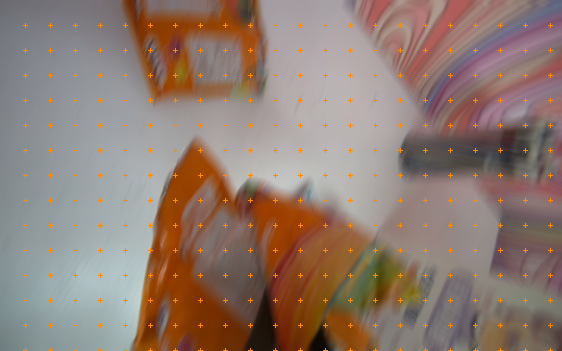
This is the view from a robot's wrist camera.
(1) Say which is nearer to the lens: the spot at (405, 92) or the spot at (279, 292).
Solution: The spot at (279, 292).
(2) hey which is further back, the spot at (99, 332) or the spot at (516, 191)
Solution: The spot at (516, 191).
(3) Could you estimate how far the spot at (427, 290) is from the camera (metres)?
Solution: 0.284 m.
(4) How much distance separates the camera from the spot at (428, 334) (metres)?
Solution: 0.255 m.
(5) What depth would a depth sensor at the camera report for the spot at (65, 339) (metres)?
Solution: 0.199 m.
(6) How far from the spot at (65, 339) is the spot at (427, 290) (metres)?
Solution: 0.425 m.
